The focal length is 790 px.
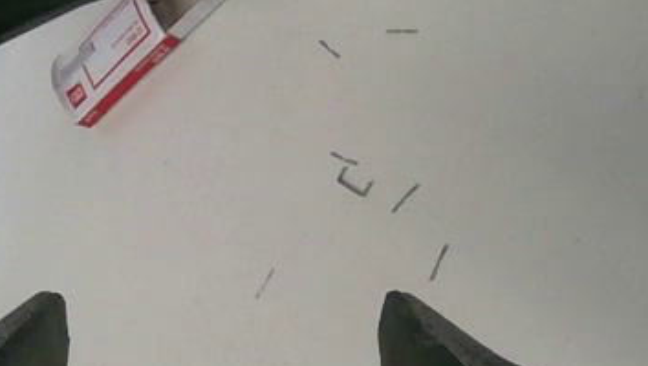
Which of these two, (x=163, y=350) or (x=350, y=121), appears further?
(x=163, y=350)

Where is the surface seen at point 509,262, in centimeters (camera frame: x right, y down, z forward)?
(5.4, 2.4, 23.8)

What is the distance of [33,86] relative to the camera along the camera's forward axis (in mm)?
412

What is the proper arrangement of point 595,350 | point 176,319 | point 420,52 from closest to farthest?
point 595,350, point 420,52, point 176,319

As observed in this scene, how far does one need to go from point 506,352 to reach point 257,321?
0.096 metres

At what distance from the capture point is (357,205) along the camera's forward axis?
27.3 cm

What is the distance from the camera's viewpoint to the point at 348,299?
0.268m

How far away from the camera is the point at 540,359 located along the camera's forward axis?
22.7 cm

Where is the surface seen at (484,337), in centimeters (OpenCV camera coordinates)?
(4.7, 4.6, 23.8)

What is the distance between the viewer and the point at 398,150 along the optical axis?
26.9cm

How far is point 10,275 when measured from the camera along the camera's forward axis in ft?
1.284

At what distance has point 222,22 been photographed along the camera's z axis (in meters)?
0.332

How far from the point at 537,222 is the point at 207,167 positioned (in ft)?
0.457

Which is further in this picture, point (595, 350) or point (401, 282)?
point (401, 282)

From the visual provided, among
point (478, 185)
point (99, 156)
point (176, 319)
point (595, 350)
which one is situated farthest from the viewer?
point (99, 156)

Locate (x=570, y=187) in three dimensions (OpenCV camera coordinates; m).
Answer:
(0.069, 0.002, 0.232)

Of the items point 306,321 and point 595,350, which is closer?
point 595,350

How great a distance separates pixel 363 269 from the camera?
26.7 centimetres

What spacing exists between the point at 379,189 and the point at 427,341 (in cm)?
15.5

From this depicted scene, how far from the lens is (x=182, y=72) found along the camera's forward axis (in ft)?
1.120

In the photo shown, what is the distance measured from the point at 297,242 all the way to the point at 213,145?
6.2 centimetres

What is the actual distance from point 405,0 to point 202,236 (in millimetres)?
119

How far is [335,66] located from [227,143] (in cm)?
5.6
